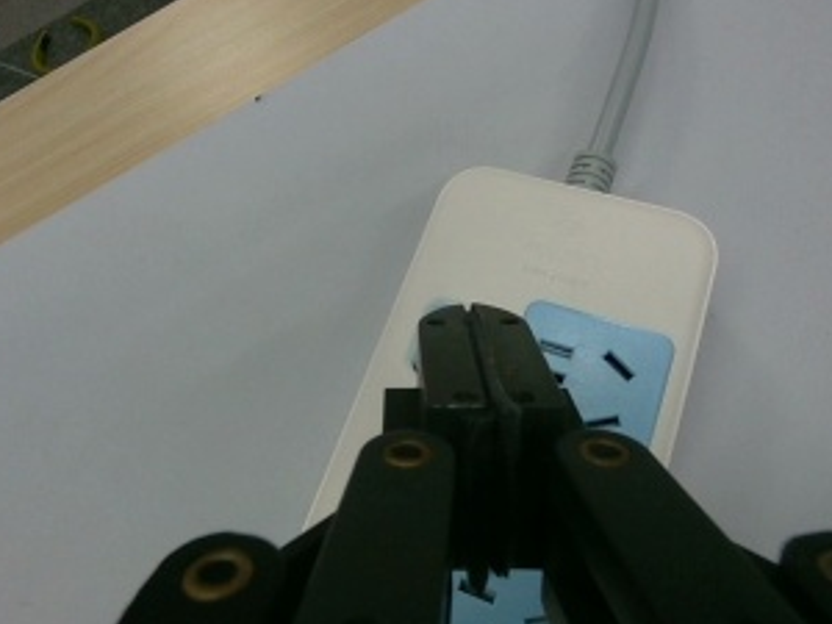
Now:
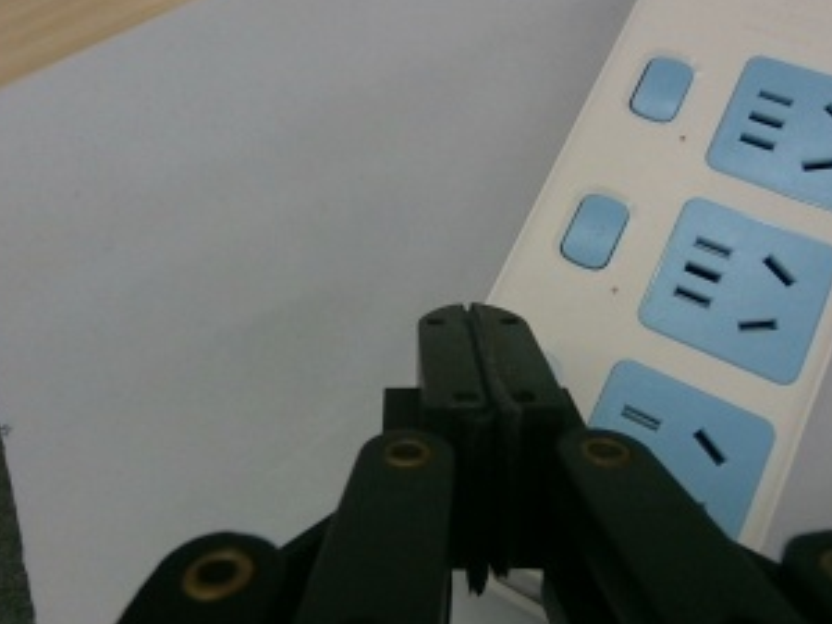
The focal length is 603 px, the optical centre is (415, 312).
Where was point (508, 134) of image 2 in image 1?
[333, 361]
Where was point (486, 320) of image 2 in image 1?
on the gripper
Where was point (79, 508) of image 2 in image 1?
out of view
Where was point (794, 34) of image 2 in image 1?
[573, 274]
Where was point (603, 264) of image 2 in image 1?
hidden
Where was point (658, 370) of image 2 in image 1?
out of view
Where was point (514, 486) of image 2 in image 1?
on the gripper
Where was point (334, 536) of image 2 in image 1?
on the gripper
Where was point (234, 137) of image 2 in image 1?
[65, 381]
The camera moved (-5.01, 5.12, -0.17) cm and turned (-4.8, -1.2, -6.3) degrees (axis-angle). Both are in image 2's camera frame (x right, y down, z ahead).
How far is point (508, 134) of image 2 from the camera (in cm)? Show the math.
In image 1: (333, 361)
Lens distortion: small
With the camera's turn undone = (333, 361) rotated by (4.8, 1.2, 6.3) degrees = (344, 302)
Parallax in y = 302 - 134 = 168 px
Pixels from centre = 302 - 312 = -10 px
Depth = (focal length · move down - pixels from centre · move ahead) / parallax = (603 · 5.12 - (-10) · (-0.17)) / 168 = (3087.36 - 1.7) / 168 = 3085.66 / 168 = 18.4 cm
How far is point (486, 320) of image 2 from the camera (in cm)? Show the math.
In image 1: it moves with the camera, so can't triangulate
Depth by eye ≈ 10.8 cm
